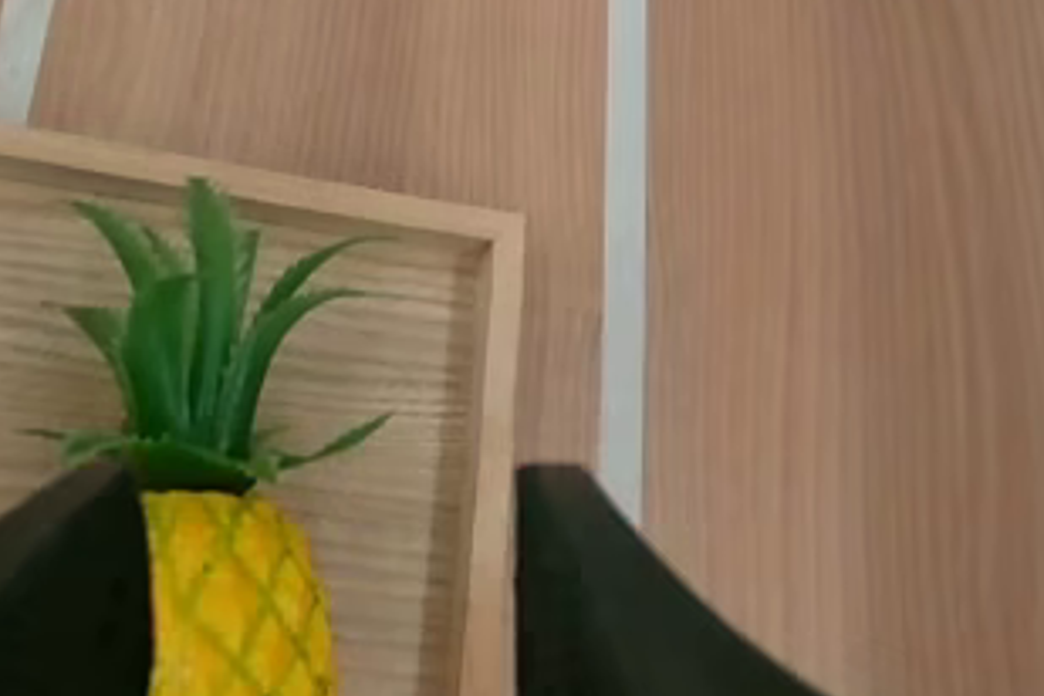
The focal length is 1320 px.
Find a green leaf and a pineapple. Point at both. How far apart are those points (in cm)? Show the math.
Green leaf: at (214, 238), depth ≈ 25.5 cm
Pineapple: at (244, 684), depth ≈ 23.2 cm
Offset across the image ≈ 7.9 cm
Depth offset = 25.5 − 23.2 = 2.3 cm
Total distance = √(offset across the image² + depth offset²) = √(7.9² + 2.3²) = 8.2 cm
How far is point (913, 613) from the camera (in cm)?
34.0
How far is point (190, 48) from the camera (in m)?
0.34
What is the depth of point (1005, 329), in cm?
37.9
